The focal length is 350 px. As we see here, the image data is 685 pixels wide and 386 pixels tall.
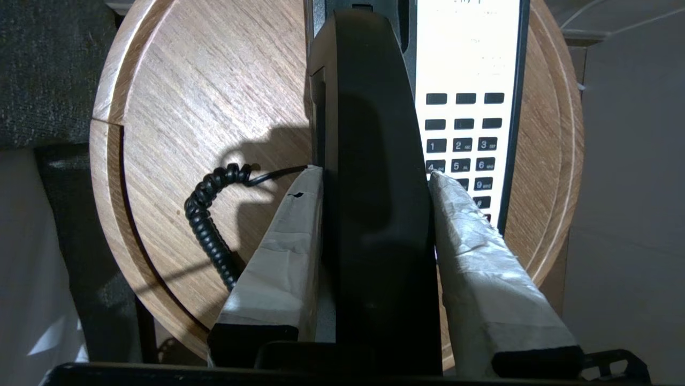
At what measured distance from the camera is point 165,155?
0.855 ft

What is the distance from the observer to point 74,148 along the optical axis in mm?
542

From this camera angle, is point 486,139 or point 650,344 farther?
point 650,344

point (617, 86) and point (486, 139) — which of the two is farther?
point (617, 86)

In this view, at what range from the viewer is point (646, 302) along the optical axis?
802mm

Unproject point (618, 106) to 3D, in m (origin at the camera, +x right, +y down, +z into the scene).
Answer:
(0.672, -0.223, 0.840)

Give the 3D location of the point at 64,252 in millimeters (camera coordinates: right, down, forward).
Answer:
(-435, 84, 532)

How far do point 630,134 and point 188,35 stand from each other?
0.973 metres

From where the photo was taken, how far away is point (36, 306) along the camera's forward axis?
17.37 inches

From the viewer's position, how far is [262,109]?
0.880 ft

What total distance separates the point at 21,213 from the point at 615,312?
1227mm

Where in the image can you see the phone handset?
[369, 80]

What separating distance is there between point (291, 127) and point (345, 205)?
0.185 m

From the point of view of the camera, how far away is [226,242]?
28.5cm

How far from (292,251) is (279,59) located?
0.714 feet

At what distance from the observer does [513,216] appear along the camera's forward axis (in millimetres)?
310

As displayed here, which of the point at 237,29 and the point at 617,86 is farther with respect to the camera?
the point at 617,86

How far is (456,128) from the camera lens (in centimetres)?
23.3
